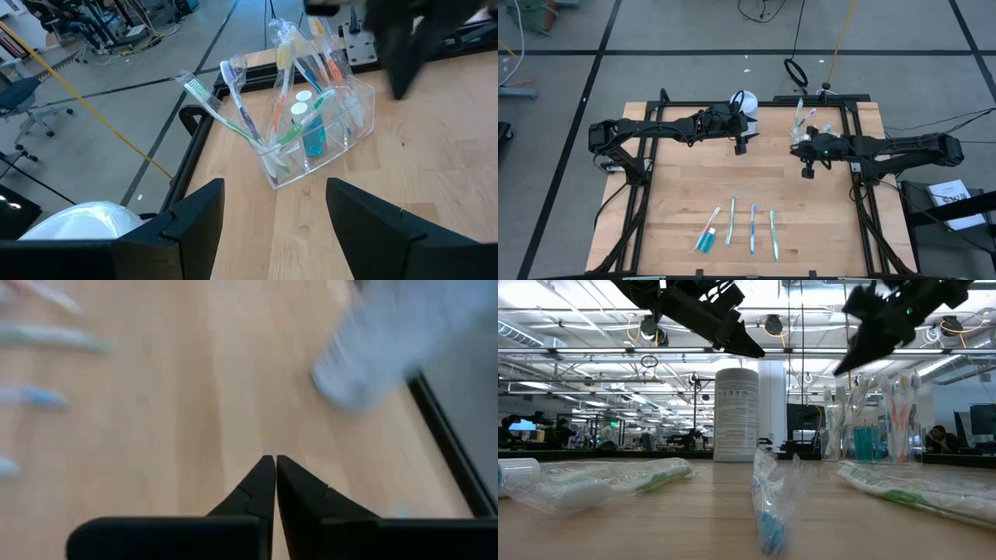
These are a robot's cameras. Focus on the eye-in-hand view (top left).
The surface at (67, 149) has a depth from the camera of 243.0 cm.
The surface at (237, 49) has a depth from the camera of 269.0 cm.
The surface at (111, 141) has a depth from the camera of 227.1 cm.
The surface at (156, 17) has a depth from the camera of 407.0 cm.
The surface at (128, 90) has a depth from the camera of 287.4 cm.
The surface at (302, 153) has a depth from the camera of 34.1 cm.
